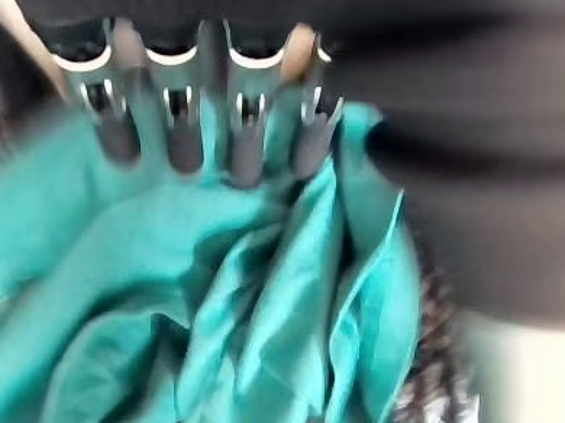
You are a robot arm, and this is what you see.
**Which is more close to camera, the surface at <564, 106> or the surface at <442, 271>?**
the surface at <564, 106>

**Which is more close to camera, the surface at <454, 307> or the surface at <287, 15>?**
the surface at <287, 15>

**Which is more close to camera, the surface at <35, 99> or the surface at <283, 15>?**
the surface at <283, 15>

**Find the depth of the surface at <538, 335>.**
6.7 cm

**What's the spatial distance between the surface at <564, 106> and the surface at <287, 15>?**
2.9 cm

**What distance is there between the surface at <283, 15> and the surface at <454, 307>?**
4.9 cm

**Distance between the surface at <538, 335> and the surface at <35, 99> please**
9.8 cm

